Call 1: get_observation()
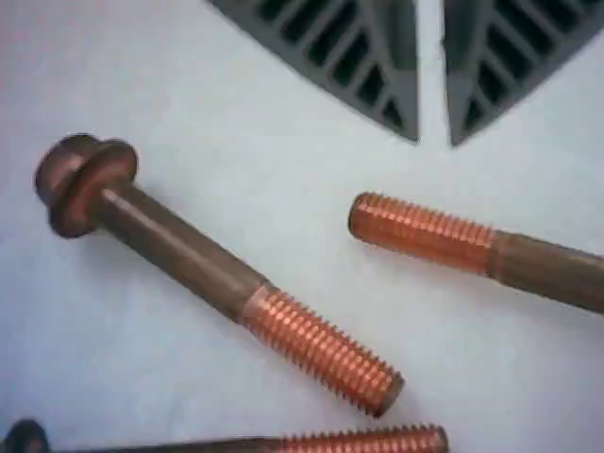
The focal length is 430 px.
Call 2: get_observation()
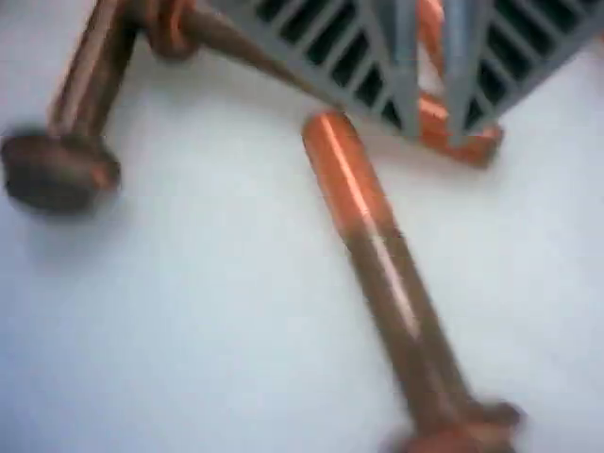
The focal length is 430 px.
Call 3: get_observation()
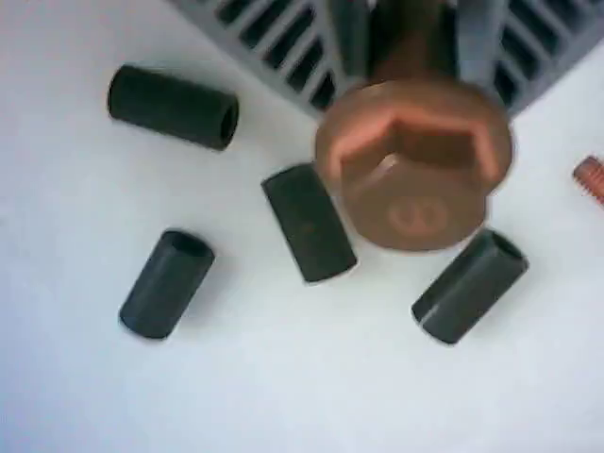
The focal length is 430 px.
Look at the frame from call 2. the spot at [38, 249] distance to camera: 0.186 metres
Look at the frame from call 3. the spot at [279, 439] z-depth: 0.242 metres
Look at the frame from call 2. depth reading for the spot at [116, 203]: 0.176 metres
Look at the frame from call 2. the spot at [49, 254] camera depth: 0.187 metres
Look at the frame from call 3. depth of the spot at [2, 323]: 0.246 metres
